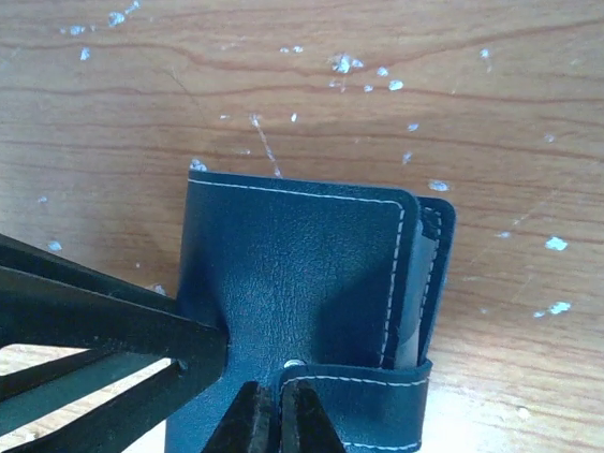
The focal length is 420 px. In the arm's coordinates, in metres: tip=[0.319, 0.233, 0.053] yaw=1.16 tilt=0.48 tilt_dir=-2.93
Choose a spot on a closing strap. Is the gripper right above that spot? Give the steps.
Closing strap: at (366, 400)
Going straight down, the gripper lands at: (300, 368)
Error right in the picture: about 0.019 m
Error up in the picture: about -0.003 m
Picture right, in the arm's axes = (cos(yaw), sin(yaw)) = (cos(1.16), sin(1.16)) = (0.399, 0.917)
Picture up, in the arm's axes = (-sin(yaw), cos(yaw)) = (-0.917, 0.399)
Move = error right * picture right + error up * picture up = 0.019 * (0.399, 0.917) + (-0.003) * (-0.917, 0.399) = (0.010, 0.016) m
Target = tip + move = (0.319, 0.233) + (0.010, 0.016) = (0.329, 0.249) m
Distance to move = sqrt(0.010^2 + 0.016^2) = 0.019 m
Lined up (within 0.02 m)? 0.019 < 0.02, so yes
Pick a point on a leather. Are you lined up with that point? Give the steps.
Leather: at (284, 279)
Going straight down, the gripper lands at: (300, 368)
Error right in the picture: about -0.004 m
Error up in the picture: about 0.024 m
Picture right, in the arm's axes = (cos(yaw), sin(yaw)) = (cos(1.16), sin(1.16)) = (0.399, 0.917)
Picture up, in the arm's axes = (-sin(yaw), cos(yaw)) = (-0.917, 0.399)
Move = error right * picture right + error up * picture up = -0.004 * (0.399, 0.917) + 0.024 * (-0.917, 0.399) = (-0.024, 0.006) m
Target = tip + move = (0.319, 0.233) + (-0.024, 0.006) = (0.295, 0.239) m
Distance to move = sqrt((-0.024)^2 + 0.006^2) = 0.025 m
Lined up (within 0.02 m)? 0.025 >= 0.02, so no
